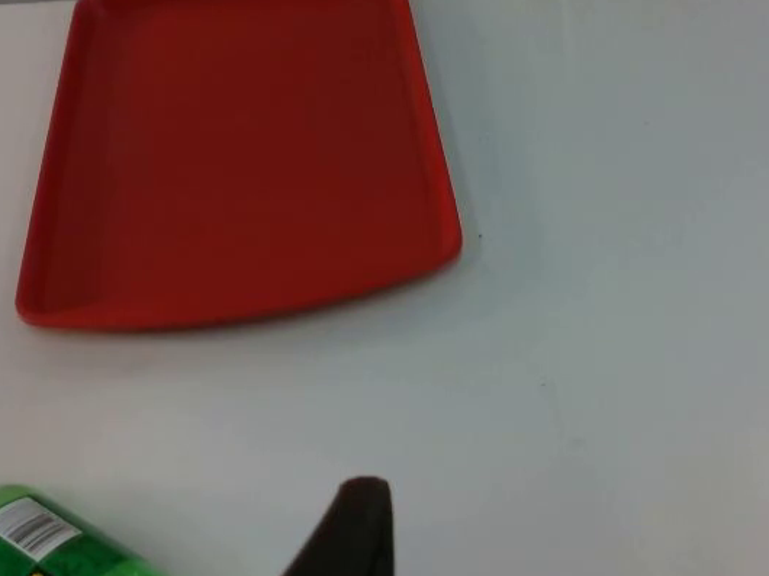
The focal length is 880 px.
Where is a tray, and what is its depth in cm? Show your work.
Pixel: (238, 126)
Endpoints: (42, 160), (429, 101)
Size in the image = √((429 - 42)² + (160 - 101)²) = 391 px
Real size ≈ 25.6 cm
Depth = focal length · real size / size in the image = 880 · 25.6 / 391 = 57.6 cm
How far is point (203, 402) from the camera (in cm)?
46.5
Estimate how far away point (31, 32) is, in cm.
70.0
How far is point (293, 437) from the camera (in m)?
0.448
